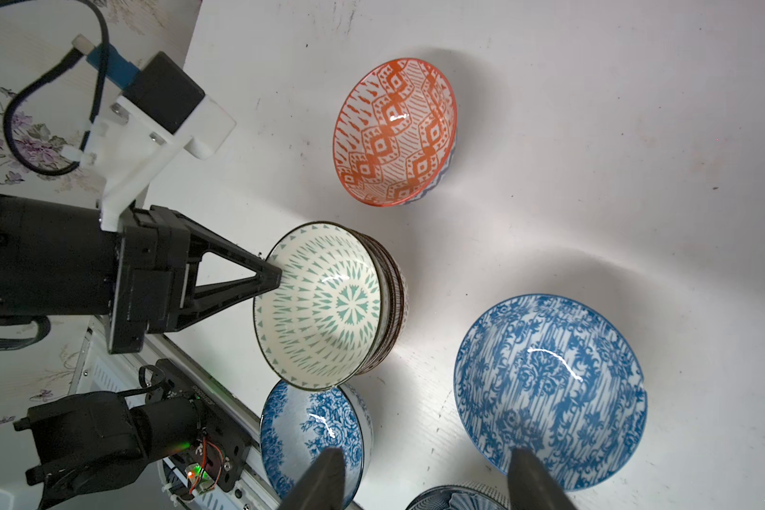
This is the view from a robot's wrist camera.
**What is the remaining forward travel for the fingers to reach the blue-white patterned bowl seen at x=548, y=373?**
13.3 cm

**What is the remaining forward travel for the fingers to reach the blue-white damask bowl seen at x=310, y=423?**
17.2 cm

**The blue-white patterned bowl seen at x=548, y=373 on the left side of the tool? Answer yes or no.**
no

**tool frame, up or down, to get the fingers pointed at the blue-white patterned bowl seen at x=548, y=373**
down

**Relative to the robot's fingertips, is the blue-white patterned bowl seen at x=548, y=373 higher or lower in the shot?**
higher

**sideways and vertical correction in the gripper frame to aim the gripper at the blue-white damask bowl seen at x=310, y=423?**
left by 11.3 cm / down by 18.0 cm

